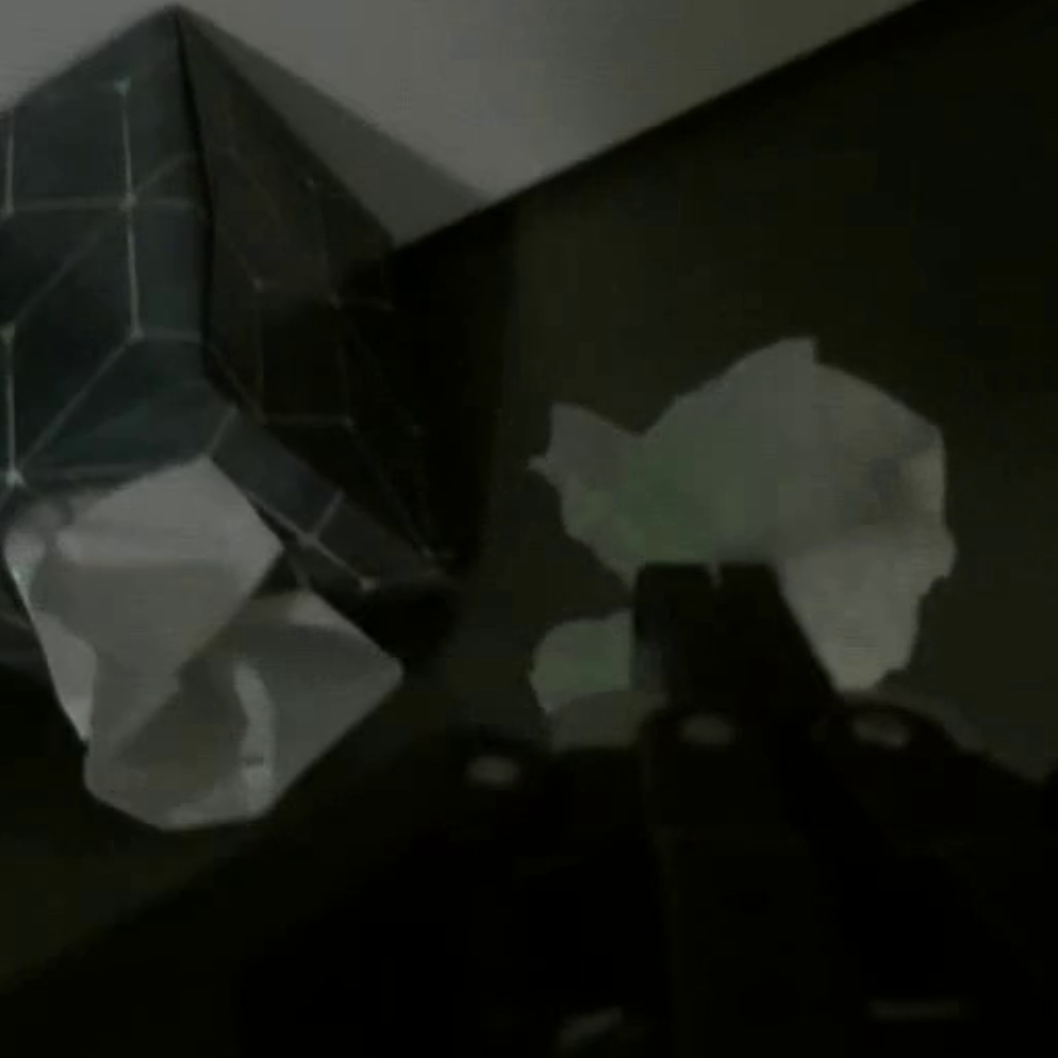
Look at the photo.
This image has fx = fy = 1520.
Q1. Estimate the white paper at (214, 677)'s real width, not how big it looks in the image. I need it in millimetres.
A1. About 88 mm.

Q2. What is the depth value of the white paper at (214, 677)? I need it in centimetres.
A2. About 37.2 cm.

